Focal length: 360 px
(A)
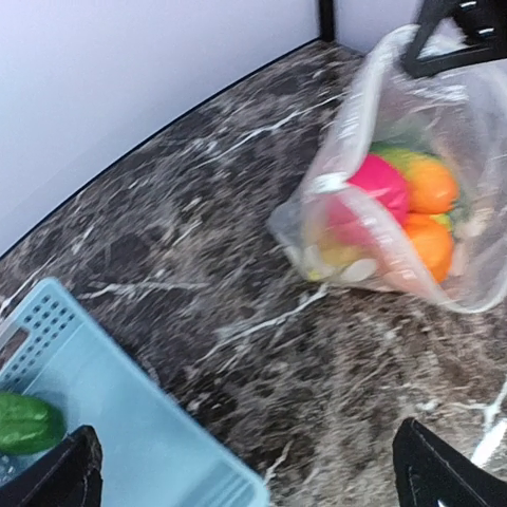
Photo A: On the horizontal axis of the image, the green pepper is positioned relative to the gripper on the left.
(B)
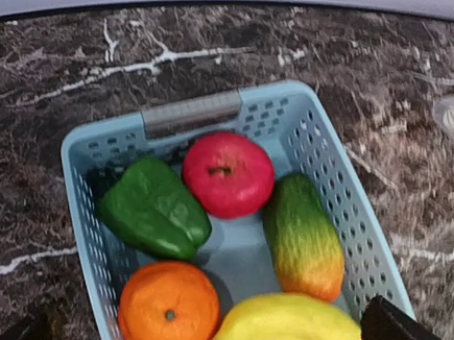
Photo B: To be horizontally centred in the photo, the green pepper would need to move right.
